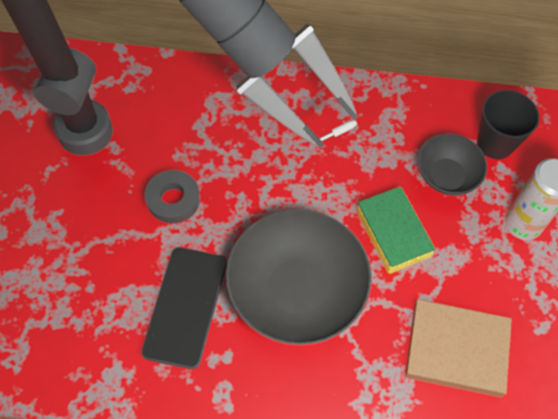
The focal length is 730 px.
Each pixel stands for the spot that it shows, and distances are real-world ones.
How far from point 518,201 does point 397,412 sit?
314 millimetres

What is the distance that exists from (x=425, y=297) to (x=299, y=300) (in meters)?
0.165

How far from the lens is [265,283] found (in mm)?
948

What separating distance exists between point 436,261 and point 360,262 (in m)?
0.112

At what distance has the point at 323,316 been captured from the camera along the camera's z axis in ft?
3.040

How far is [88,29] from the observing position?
225.3 cm

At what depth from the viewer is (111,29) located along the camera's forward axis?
7.398 ft

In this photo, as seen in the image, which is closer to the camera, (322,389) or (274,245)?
(322,389)

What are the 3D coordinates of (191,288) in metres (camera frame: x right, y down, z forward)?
(-0.111, 0.101, 0.939)

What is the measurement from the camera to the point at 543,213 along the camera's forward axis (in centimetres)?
91.4

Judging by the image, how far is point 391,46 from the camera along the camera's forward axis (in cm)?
225.4

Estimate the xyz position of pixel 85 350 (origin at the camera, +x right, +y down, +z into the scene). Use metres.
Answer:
(-0.236, 0.172, 0.909)

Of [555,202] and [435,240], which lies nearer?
[555,202]

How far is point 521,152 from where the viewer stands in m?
1.053

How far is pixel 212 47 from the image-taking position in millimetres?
2234

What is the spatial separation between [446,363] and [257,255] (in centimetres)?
27.4
